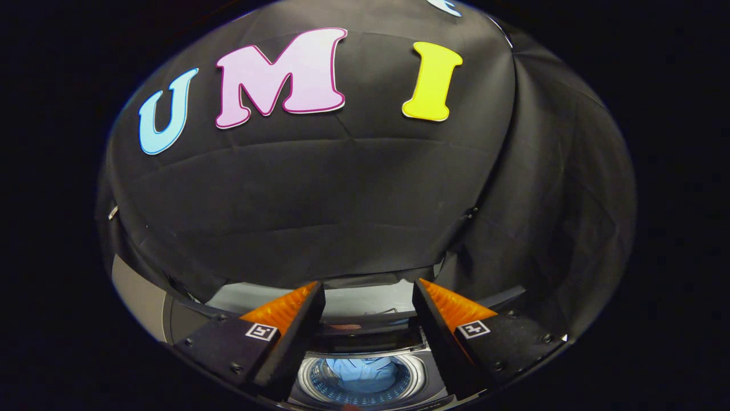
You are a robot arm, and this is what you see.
Question: Report the depth value at the black cloth wall at (319, 200).
Answer: About 564 millimetres from the camera.

Question: Which object, the spot at pixel (434, 141) or the spot at pixel (374, 269), has more distance to the camera?
Answer: It would be the spot at pixel (374, 269).

Question: Check whether the distance from the camera to the spot at pixel (332, 266) is below 1000 millimetres.
Answer: yes

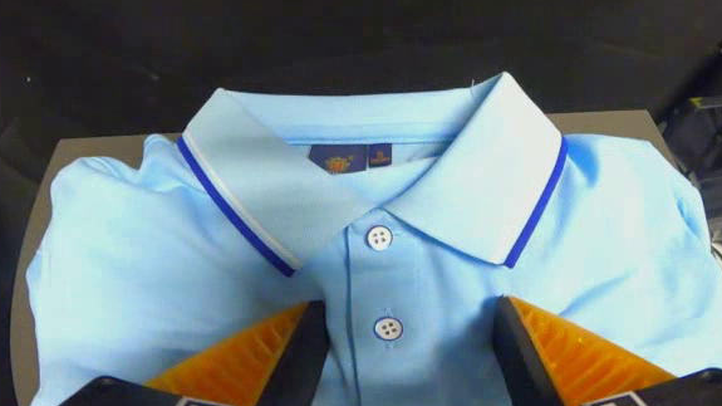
Question: Report the depth value at the spot at pixel (239, 192).
Answer: About 172 millimetres from the camera.

Question: Which object, the folded light-blue polo shirt at (403, 265) or the spot at pixel (160, 147), has more distance to the camera?
Answer: It would be the spot at pixel (160, 147).

Question: Check whether the distance from the camera to the spot at pixel (284, 361) is below 60 millimetres.
Answer: no

